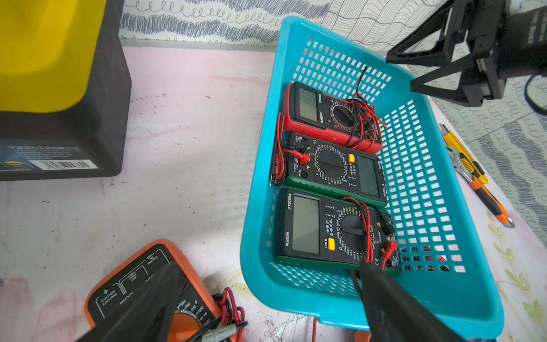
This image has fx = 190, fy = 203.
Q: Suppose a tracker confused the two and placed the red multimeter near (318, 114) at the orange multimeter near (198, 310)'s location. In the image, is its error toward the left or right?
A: Left.
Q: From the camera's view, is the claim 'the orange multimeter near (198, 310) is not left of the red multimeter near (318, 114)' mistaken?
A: Yes.
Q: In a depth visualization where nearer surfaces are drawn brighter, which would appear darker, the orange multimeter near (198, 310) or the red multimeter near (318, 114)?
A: The red multimeter.
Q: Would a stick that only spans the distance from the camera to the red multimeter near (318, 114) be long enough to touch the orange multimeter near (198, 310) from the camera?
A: Yes.
